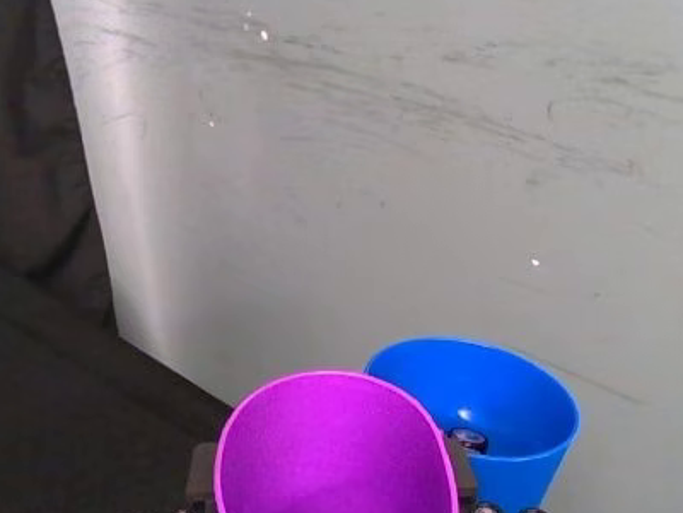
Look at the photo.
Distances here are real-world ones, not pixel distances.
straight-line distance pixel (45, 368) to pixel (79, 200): 38.2 centimetres
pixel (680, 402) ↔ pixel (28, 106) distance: 72.0 centimetres
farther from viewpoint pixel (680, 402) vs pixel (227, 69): Pixel (227, 69)
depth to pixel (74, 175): 79.6 centimetres
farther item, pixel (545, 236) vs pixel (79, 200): Pixel (79, 200)
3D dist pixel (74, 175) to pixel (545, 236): 55.0 centimetres
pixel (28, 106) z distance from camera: 75.2 centimetres
